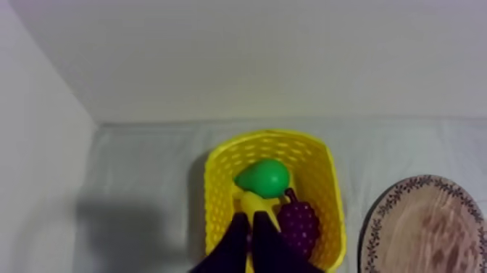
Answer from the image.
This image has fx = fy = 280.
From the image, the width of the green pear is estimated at eight centimetres.
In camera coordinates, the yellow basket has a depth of forty-two centimetres.
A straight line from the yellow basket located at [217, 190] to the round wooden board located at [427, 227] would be thirty-nine centimetres long.
